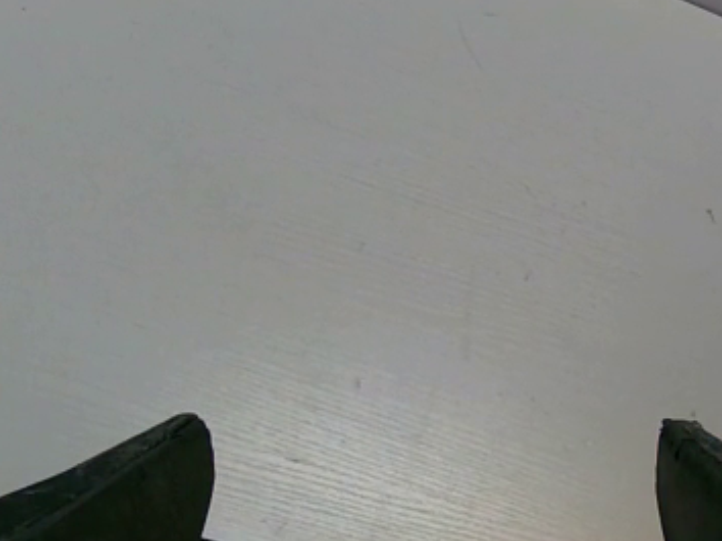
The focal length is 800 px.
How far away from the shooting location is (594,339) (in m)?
0.46

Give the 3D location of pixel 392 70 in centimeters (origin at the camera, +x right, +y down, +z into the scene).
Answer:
(2.1, -12.3, 51.1)

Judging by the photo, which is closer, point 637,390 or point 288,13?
point 637,390

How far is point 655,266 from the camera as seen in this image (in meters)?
0.48

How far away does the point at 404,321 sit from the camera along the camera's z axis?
1.456 feet

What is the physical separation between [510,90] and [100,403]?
0.31m

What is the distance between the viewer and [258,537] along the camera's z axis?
1.270ft

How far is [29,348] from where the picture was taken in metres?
0.41

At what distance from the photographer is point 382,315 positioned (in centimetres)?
44.4

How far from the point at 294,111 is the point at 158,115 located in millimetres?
76

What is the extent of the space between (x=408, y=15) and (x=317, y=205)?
0.15 metres

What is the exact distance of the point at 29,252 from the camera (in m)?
0.43

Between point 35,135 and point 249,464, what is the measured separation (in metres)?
0.21

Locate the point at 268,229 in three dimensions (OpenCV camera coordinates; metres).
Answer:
(-0.050, -0.022, 0.456)

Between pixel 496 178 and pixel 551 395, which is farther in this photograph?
pixel 496 178

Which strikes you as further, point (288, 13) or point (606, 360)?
point (288, 13)

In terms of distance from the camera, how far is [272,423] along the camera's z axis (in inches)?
16.20

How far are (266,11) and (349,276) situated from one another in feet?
0.60

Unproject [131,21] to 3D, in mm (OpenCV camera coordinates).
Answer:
(-132, -144, 499)

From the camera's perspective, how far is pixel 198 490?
14.4 centimetres

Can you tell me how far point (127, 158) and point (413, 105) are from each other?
0.555 ft

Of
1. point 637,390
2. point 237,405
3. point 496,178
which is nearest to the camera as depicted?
point 237,405

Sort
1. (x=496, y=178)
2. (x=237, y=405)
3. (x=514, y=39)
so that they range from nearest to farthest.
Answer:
(x=237, y=405) < (x=496, y=178) < (x=514, y=39)
